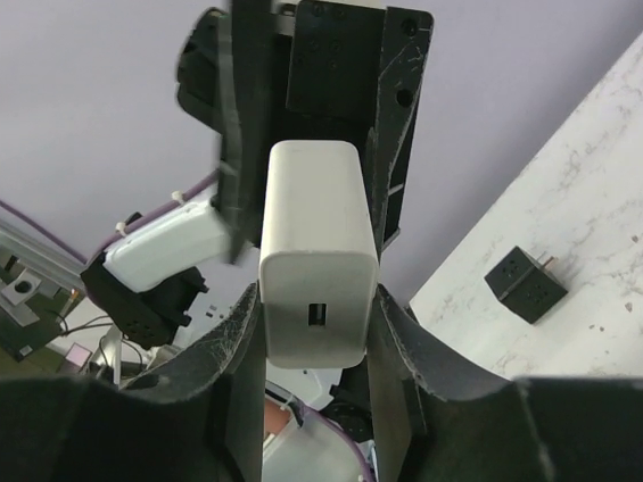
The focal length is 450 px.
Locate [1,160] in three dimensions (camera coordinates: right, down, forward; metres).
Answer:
(-0.558, -0.140, 0.773)

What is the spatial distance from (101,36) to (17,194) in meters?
0.325

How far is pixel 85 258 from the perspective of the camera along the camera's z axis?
2.761 feet

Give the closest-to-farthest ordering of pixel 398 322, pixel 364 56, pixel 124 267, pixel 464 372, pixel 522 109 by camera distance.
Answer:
pixel 464 372 < pixel 398 322 < pixel 364 56 < pixel 124 267 < pixel 522 109

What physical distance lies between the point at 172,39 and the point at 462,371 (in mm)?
764

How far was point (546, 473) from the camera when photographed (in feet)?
0.098

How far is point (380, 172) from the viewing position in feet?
0.549

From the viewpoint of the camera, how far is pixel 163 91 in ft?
2.412

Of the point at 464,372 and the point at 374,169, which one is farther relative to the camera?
the point at 374,169

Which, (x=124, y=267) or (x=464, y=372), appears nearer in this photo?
(x=464, y=372)

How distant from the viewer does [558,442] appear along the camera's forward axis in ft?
0.101

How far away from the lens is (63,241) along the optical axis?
829mm

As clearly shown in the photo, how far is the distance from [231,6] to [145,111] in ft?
2.081

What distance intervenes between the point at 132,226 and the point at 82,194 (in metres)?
0.425

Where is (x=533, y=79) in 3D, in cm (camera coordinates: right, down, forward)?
(36.3, -27.8, 74.6)

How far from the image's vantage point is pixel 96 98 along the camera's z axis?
737 millimetres

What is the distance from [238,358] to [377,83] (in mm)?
154

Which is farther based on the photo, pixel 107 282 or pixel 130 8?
pixel 130 8

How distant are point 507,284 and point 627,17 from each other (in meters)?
0.548

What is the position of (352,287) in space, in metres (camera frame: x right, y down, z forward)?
(0.008, 0.012, 0.121)

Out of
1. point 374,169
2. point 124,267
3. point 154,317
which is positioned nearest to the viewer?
point 374,169

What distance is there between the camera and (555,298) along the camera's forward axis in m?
0.514

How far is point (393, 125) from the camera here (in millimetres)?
175
